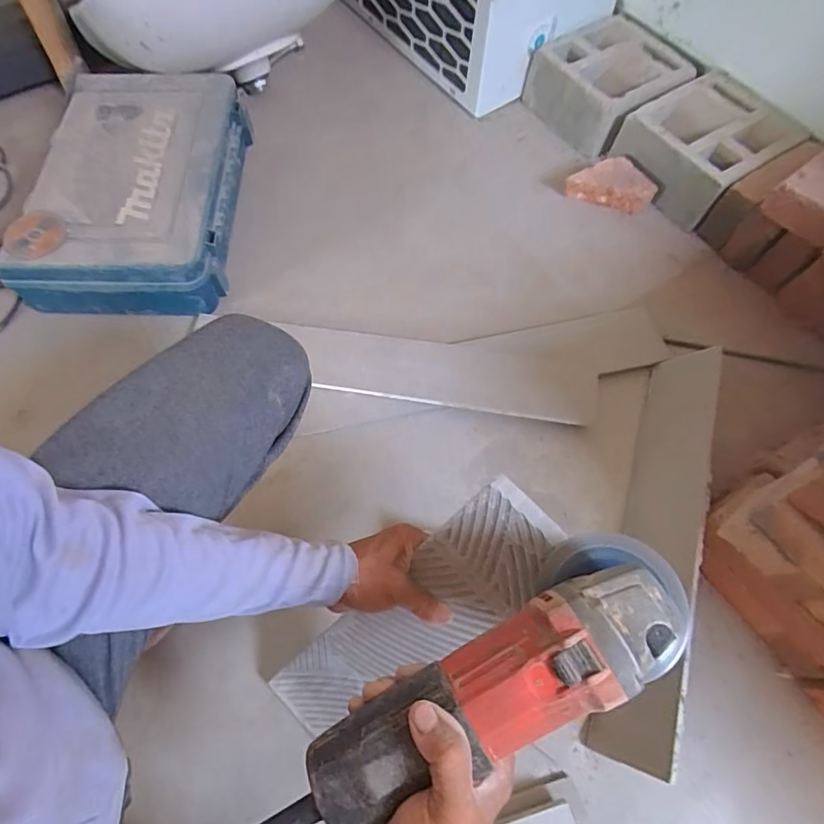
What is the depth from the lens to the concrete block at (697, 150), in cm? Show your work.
Edges: (659, 210), (783, 111)
Physical size across the line of sight: about 27.0 cm
Size in the image = sqrt((783 - 659)^2 + (210 - 111)^2) = 159 px
Focal length: about 510 px
Depth = focal length * physical size / size in the image = 510 * 27.0 / 159 = 86.6 cm
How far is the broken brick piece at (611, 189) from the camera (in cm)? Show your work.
Edges: (568, 176), (653, 199)
Physical size across the line of sight: about 15.3 cm
Size in the image = sqrt((653 - 568)^2 + (199 - 176)^2) = 88 px
Depth = focal length * physical size / size in the image = 510 * 15.3 / 88 = 88.7 cm
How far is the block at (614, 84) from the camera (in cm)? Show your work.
Edges: (544, 124), (654, 33)
Physical size across the line of sight: about 26.8 cm
Size in the image = sqrt((654 - 544)^2 + (124 - 33)^2) = 143 px
Depth = focal length * physical size / size in the image = 510 * 26.8 / 143 = 95.6 cm
